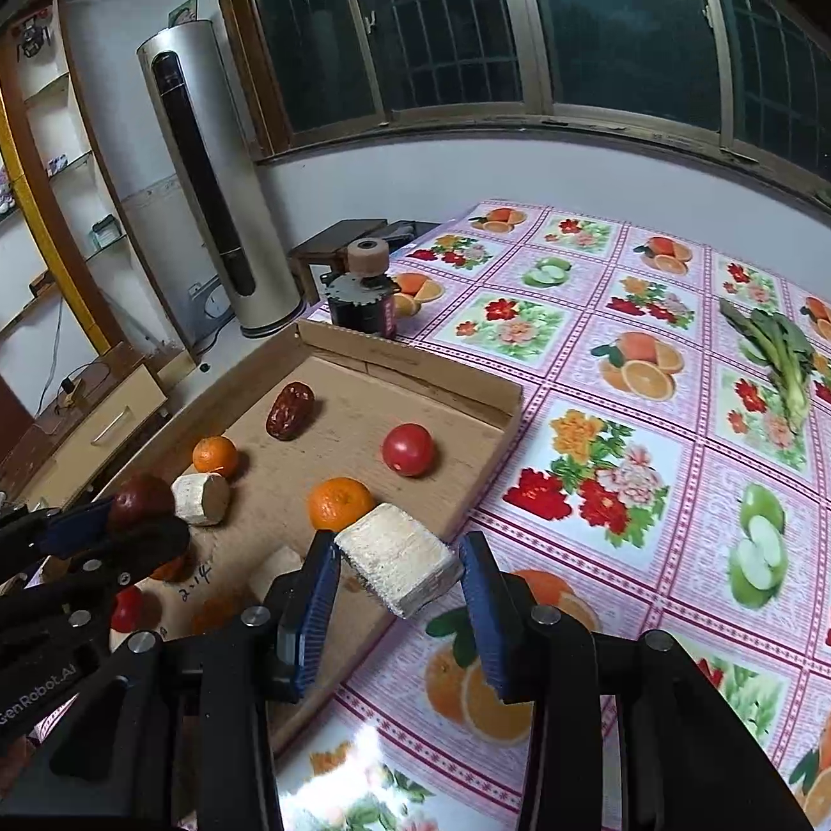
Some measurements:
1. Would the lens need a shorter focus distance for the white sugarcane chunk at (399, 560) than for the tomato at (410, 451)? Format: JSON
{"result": "yes"}
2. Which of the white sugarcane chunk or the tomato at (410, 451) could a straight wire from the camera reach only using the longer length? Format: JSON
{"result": "the tomato"}
